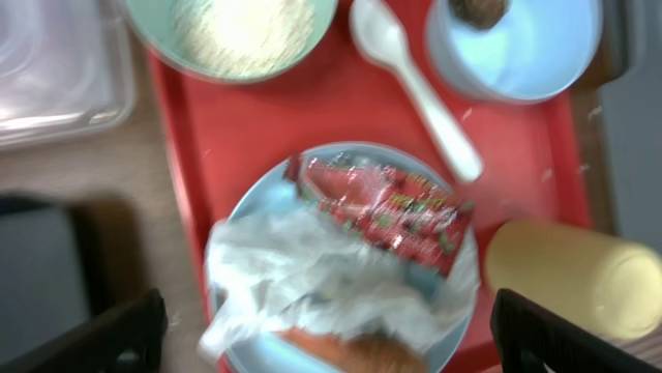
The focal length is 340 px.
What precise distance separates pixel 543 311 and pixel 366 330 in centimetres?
15.7

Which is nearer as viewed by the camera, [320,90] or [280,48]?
[280,48]

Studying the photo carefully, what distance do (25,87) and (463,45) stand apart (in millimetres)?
303

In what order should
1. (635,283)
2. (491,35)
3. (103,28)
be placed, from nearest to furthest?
(635,283)
(103,28)
(491,35)

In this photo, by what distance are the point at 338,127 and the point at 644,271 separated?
0.671ft

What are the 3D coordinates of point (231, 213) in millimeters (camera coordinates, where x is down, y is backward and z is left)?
(17, -210, 63)

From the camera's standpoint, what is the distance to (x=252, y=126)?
0.769ft

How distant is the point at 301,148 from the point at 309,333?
0.400ft

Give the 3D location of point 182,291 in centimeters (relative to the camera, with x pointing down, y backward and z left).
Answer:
(7.1, -22.9, 10.2)

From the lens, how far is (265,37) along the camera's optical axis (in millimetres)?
223

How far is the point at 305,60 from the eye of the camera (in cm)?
24.2

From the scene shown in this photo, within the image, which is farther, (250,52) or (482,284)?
(482,284)

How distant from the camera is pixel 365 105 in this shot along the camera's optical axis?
24.9 centimetres

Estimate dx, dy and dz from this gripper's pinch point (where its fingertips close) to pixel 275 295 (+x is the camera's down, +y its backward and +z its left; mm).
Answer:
(29, -98, 31)

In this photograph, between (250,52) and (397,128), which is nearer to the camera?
(250,52)

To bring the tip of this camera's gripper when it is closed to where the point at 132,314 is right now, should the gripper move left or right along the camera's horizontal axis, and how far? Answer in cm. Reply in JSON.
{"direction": "left", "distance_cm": 4.7}

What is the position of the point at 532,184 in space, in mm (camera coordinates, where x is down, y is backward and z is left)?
(-2, -275, -166)

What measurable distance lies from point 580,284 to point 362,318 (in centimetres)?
13.0

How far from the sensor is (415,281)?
23.7 centimetres

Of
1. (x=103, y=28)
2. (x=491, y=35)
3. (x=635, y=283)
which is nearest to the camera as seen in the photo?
(x=635, y=283)

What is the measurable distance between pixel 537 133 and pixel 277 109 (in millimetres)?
212

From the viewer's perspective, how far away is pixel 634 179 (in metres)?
0.277

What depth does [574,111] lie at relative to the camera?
0.287 meters

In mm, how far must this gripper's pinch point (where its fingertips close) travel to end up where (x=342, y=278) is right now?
123

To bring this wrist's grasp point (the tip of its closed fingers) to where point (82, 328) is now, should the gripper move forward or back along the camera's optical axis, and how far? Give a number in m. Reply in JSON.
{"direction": "back", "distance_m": 0.026}

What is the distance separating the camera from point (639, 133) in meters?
0.268

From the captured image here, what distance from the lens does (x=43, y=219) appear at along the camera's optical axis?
211 millimetres
